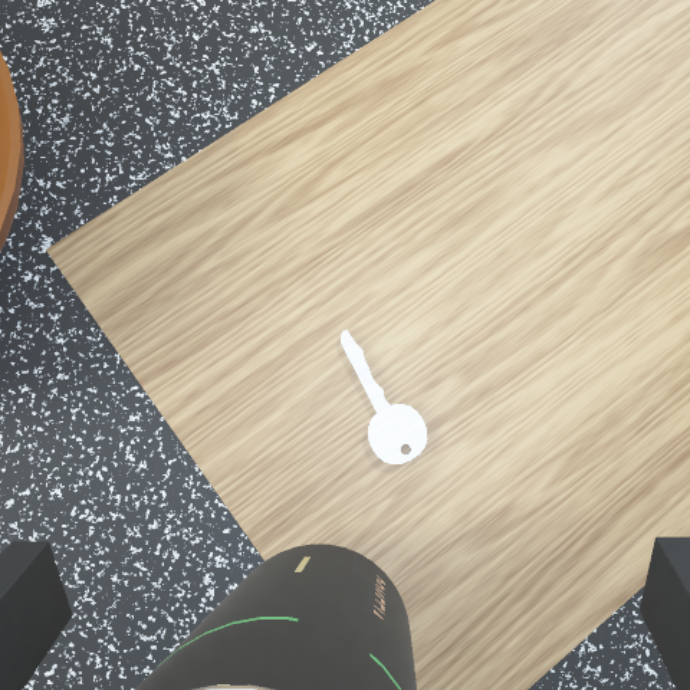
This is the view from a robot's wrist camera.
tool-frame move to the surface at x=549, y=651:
6.0 centimeters to the right; 9.9 centimeters down; 6.1 centimeters forward.
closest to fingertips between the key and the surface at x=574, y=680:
The key.
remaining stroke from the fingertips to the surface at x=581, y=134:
17.0 centimeters.
